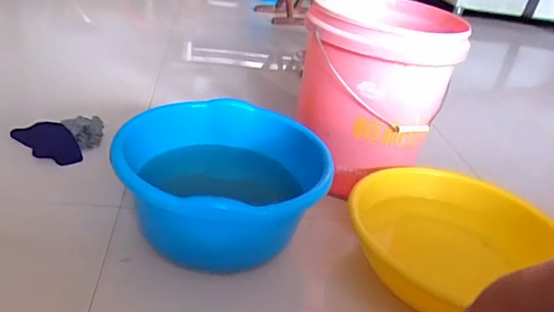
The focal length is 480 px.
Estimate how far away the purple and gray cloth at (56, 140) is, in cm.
101.1
